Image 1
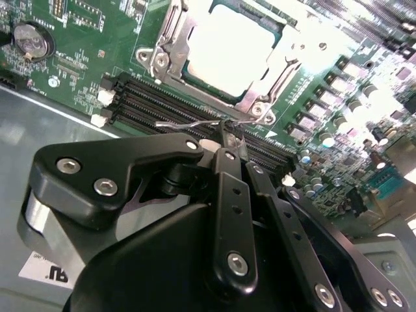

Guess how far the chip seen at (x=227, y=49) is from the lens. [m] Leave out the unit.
0.149
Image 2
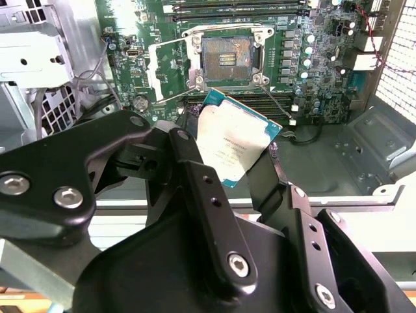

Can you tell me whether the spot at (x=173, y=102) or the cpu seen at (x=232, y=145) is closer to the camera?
cpu seen at (x=232, y=145)
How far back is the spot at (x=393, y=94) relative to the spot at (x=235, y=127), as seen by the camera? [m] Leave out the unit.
0.113
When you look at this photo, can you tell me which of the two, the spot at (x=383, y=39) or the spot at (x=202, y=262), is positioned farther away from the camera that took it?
spot at (x=383, y=39)
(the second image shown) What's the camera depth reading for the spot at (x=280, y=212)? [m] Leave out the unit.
0.111
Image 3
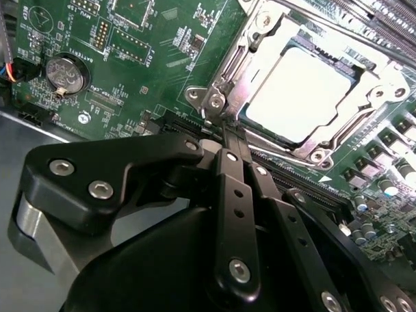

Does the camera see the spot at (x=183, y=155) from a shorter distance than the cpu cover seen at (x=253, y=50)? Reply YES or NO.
YES
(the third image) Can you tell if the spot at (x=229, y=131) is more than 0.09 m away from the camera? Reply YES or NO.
YES
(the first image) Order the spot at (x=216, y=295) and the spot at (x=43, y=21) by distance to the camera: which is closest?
spot at (x=216, y=295)
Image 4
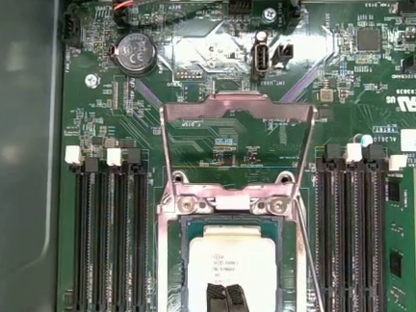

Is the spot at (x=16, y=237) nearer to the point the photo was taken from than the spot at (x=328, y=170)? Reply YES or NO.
YES
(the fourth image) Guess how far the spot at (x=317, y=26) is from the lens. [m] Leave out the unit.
0.200
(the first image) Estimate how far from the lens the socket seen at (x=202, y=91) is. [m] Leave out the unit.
0.168
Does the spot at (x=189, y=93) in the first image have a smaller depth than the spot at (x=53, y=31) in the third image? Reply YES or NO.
NO
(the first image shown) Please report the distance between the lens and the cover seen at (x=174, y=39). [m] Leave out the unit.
0.150
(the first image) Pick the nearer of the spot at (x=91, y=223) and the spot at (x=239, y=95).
spot at (x=91, y=223)
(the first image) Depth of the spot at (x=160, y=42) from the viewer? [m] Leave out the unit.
0.152
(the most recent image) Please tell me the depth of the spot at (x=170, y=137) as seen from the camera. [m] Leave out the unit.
0.200
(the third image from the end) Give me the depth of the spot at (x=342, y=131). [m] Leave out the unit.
0.307
